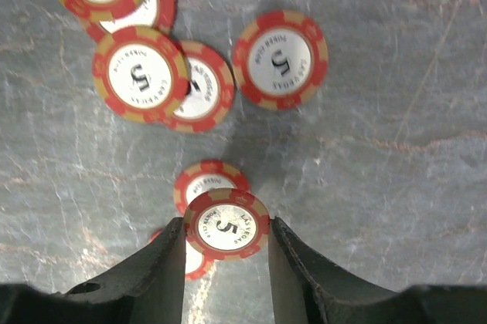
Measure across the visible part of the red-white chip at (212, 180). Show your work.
Actual size ~ 3.6 cm
Opposite edges: (173, 194), (240, 171)
Size in pixels = sqrt((240 - 173)**2 + (194 - 171)**2) = 71 px
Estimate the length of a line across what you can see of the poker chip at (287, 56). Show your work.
Actual size ~ 4.0 cm
Opposite edges: (236, 82), (324, 38)
Size in pixels = sqrt((324 - 236)**2 + (82 - 38)**2) = 98 px
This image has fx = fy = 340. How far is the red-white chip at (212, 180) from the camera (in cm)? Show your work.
Distance from the camera = focal length * actual size / size in pixels = 340 * 3.6 / 71 = 17.2 cm
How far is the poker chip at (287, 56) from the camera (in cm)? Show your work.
Distance from the camera = focal length * actual size / size in pixels = 340 * 4.0 / 98 = 13.9 cm
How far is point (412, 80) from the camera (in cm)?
14.6
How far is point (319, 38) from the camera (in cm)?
13.5
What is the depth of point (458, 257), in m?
0.20
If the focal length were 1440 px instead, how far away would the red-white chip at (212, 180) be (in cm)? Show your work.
Distance from the camera = focal length * actual size / size in pixels = 1440 * 3.6 / 71 = 73.0 cm
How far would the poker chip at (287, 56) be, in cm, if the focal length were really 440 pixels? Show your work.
Distance from the camera = focal length * actual size / size in pixels = 440 * 4.0 / 98 = 18.0 cm
